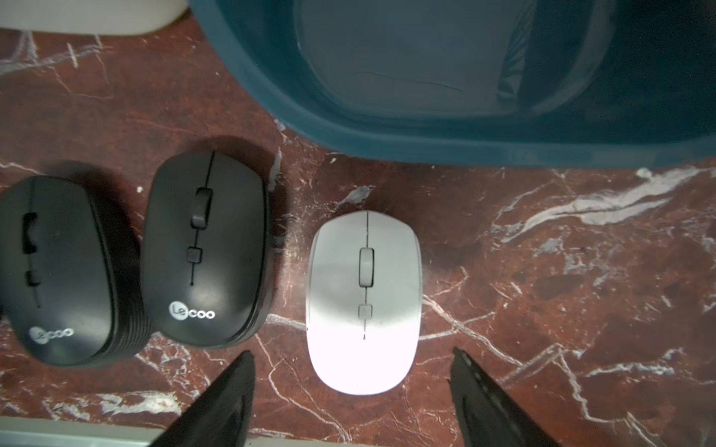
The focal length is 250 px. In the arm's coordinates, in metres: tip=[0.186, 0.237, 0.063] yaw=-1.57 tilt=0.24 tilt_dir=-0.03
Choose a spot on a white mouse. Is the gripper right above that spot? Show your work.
White mouse: pixel (364, 302)
Spot straight below the gripper: (354, 322)
Error right in the picture ≈ 0.005 m
Error up in the picture ≈ 0.009 m
Picture right, in the arm's axes = (cos(yaw), sin(yaw)) = (cos(-1.57), sin(-1.57)) = (0.001, -1.000)
Picture up, in the arm's axes = (-sin(yaw), cos(yaw)) = (1.000, 0.001)
Move = error right × picture right + error up × picture up = 0.005 × (0.001, -1.000) + 0.009 × (1.000, 0.001) = (0.009, -0.005) m
Target = tip + move = (0.186, 0.237) + (0.009, -0.005) = (0.195, 0.232) m
Distance to move = √(0.009² + (-0.005)²) = 0.010 m
Lined up (within 0.02 m)? 0.010 < 0.02, so yes
